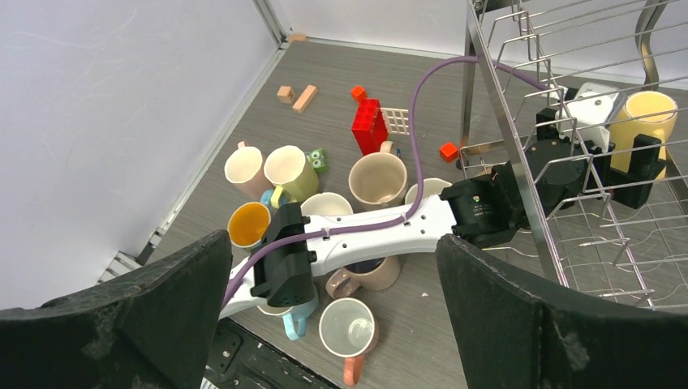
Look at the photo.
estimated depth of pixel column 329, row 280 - 0.546m.
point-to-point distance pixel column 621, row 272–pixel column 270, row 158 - 0.602m.
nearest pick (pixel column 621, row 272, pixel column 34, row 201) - Pixel column 621, row 272.
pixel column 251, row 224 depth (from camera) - 0.655m.
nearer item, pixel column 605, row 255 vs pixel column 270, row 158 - Pixel column 605, row 255.
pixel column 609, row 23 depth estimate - 0.606m.
